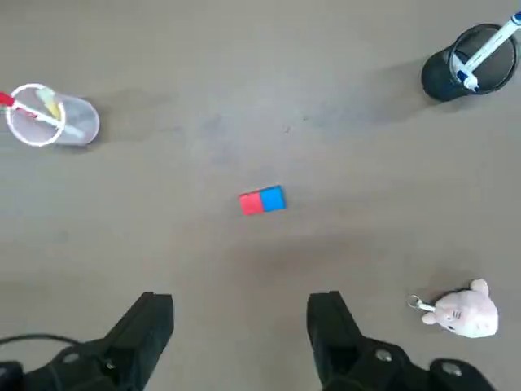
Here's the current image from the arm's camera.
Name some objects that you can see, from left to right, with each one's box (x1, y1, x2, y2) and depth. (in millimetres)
- white marker: [0, 92, 83, 138]; 486 mm
- white mesh pen holder: [6, 84, 100, 147]; 484 mm
- yellow marker: [36, 89, 61, 120]; 452 mm
- red block: [239, 191, 264, 215]; 526 mm
- blue block: [260, 186, 286, 212]; 522 mm
- pink pig plush keychain: [408, 279, 498, 338]; 508 mm
- black mesh pen holder: [421, 24, 518, 102]; 472 mm
- white marker: [452, 11, 521, 91]; 433 mm

